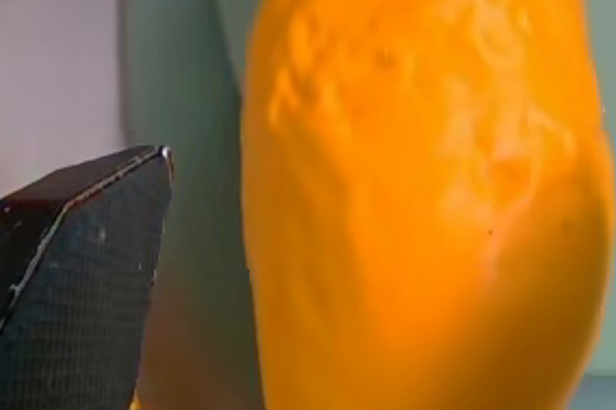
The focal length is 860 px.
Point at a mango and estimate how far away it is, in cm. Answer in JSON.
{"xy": [434, 205], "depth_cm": 10.7}
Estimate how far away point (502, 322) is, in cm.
10.8
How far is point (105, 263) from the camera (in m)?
0.082
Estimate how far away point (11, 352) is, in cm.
6.3
